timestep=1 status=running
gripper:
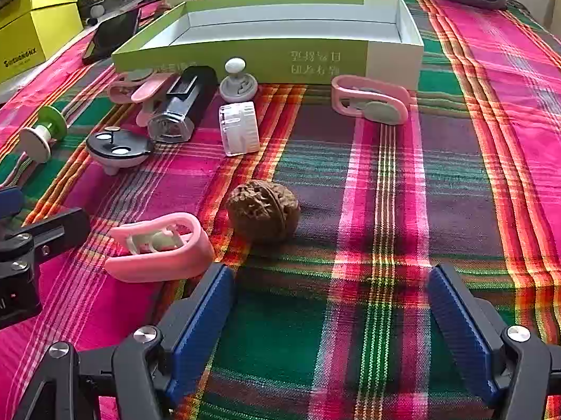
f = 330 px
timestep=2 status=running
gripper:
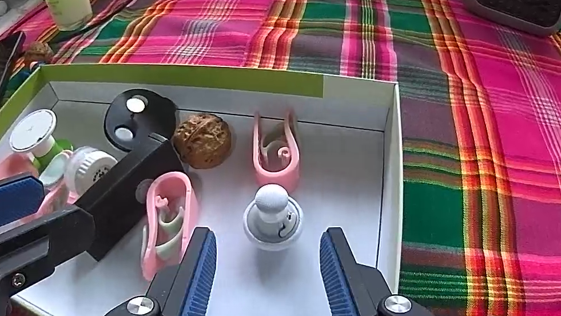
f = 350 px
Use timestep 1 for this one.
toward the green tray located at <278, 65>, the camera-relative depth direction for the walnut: farther
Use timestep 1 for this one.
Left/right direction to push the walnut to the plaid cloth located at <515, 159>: right.
